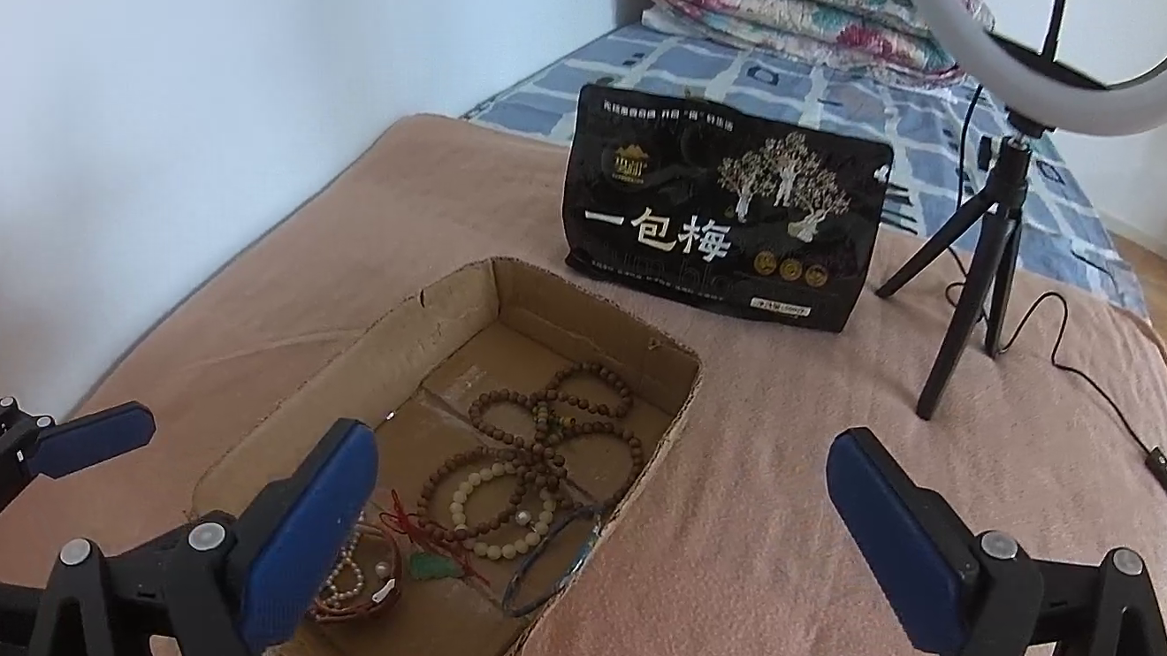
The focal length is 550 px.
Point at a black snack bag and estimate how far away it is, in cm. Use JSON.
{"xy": [692, 200], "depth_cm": 39.4}
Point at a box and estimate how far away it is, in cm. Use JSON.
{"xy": [496, 324], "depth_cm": 38.5}
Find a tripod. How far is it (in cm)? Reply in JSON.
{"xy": [997, 208], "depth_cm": 29.6}
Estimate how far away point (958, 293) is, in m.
0.431
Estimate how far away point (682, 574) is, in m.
0.255
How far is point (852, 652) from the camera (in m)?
0.210
